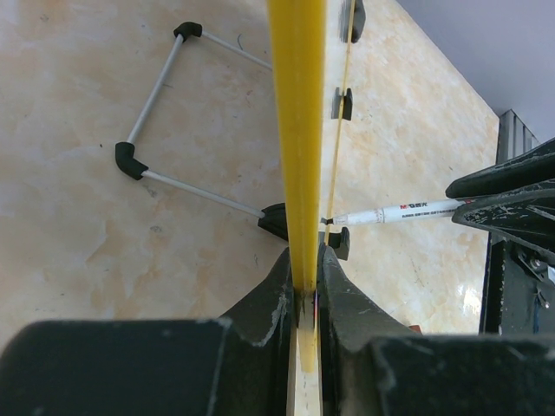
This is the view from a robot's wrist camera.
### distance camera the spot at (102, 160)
233 mm

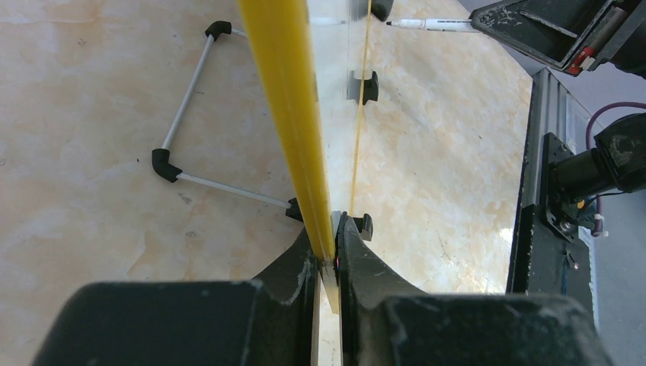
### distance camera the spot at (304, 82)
55 mm

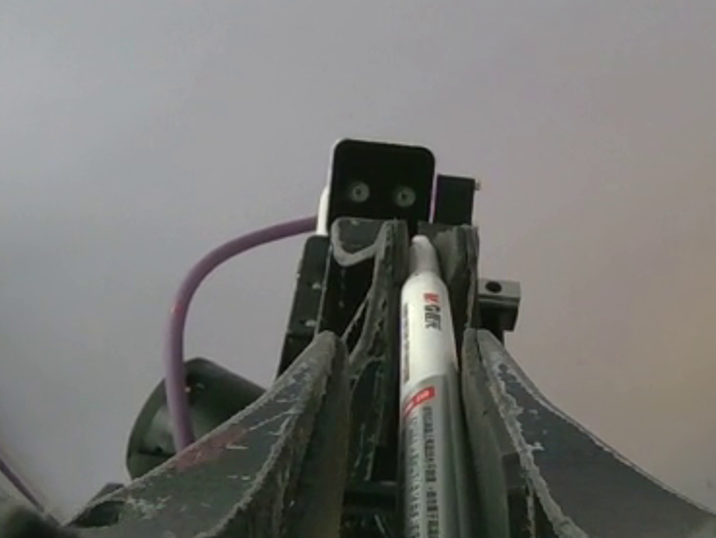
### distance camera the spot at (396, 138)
697 mm

